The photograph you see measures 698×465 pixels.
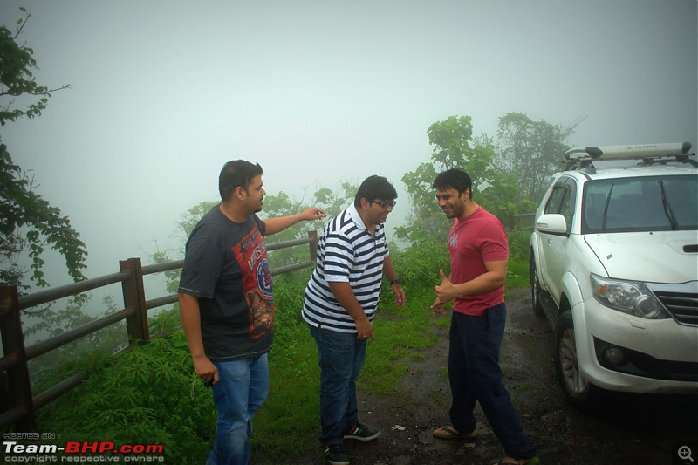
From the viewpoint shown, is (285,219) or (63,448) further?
(285,219)

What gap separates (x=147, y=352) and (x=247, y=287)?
204cm

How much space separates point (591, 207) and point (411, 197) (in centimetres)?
1055

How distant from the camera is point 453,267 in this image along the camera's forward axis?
292 centimetres

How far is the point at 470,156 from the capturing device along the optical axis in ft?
40.0

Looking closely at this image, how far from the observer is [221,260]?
215 centimetres

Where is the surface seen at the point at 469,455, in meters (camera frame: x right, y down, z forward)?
(0.92, 1.70, 2.95)

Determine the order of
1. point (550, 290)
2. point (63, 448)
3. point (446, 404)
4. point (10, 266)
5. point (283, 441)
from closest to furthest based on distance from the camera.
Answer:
point (63, 448) < point (283, 441) < point (446, 404) < point (550, 290) < point (10, 266)

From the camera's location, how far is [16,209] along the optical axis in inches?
270

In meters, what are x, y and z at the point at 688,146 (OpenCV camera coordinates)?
(4.00, -1.02, 4.55)

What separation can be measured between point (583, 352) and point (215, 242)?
2826mm

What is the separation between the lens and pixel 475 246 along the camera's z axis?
8.60ft

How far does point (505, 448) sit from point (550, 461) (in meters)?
0.46

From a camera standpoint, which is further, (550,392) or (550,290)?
(550,290)

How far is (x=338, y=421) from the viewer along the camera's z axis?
284 centimetres

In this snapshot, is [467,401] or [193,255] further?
[467,401]

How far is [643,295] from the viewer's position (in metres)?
2.72

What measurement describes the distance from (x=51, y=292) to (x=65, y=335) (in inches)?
16.5

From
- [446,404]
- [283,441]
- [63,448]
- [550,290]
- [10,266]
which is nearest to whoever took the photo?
[63,448]

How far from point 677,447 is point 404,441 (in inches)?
77.1

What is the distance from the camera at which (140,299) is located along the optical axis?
13.3 ft

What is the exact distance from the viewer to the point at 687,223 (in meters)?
3.52

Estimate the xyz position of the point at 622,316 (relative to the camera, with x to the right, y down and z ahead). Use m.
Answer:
(1.94, 0.60, 2.75)
